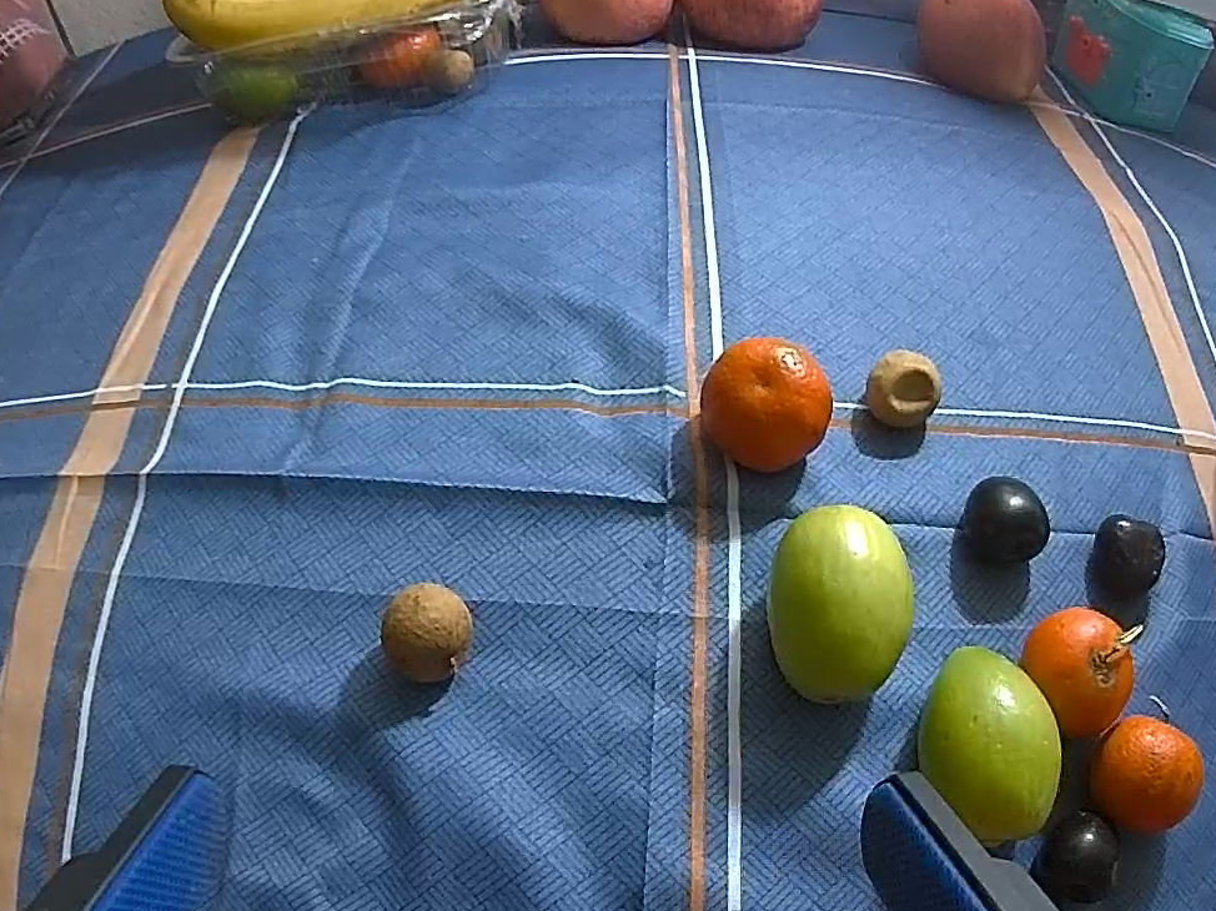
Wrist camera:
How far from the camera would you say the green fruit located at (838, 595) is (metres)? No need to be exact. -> 0.17 m
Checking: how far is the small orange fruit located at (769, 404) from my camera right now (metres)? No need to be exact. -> 0.20 m
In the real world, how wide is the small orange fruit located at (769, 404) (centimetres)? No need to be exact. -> 4 cm
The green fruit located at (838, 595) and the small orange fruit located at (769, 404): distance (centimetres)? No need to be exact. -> 6 cm
